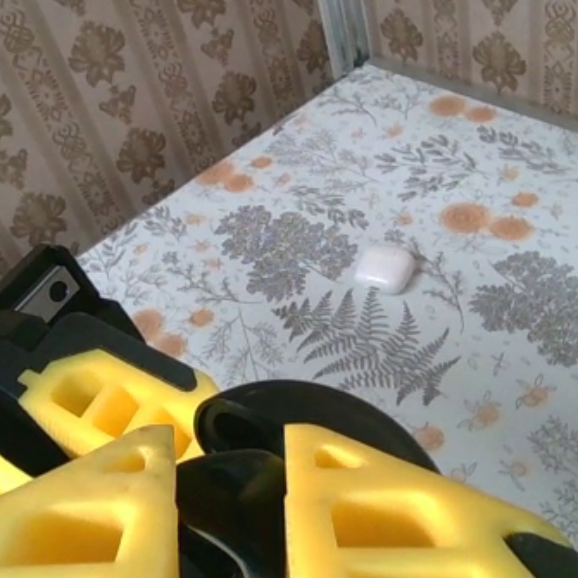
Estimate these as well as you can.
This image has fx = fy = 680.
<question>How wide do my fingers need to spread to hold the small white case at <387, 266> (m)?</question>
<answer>0.05 metres</answer>
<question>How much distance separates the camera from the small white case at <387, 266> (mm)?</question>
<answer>563 millimetres</answer>
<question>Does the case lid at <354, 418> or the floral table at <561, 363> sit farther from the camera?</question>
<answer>The floral table</answer>
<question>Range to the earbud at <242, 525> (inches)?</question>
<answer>3 inches</answer>
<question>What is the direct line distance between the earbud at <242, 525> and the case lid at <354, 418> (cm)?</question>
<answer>3 centimetres</answer>
